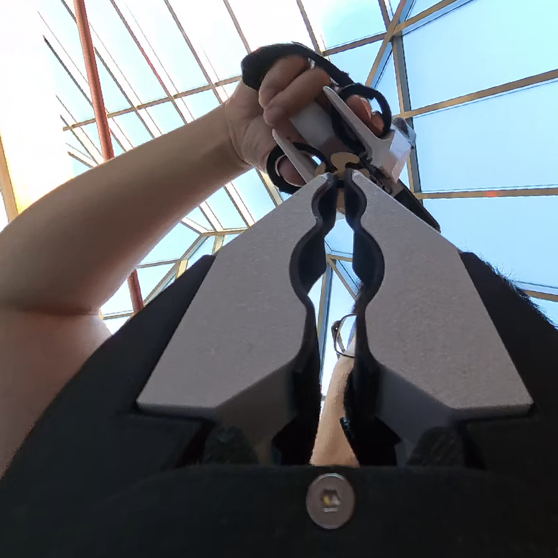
1. From the camera, how far is point (260, 334)?
[A] 8 centimetres
[B] 12 centimetres
[C] 18 centimetres
[A]
2. Give me the depth of point (425, 191).
[A] 382 centimetres
[B] 125 centimetres
[C] 72 centimetres
[D] 218 centimetres
[A]
3. From the camera's viewpoint, is point (539, 171) closer in than point (365, 398)?
[A] No
[B] Yes
[A]
4. Camera-to-point (217, 501) range?
[A] 6 centimetres
[B] 2 centimetres
[C] 3 centimetres
[A]
5. How far is point (260, 334) from point (539, 171)?
[A] 1458 centimetres
[B] 333 centimetres
[C] 3050 centimetres
[D] 697 centimetres
[B]
6. Please tell me whether point (94, 382) or point (84, 284) is farther from the camera.
[A] point (84, 284)
[B] point (94, 382)
[A]
7. So how far is point (217, 501) from point (94, 382)?
[A] 7 centimetres
[B] 16 centimetres
[C] 3 centimetres
[C]
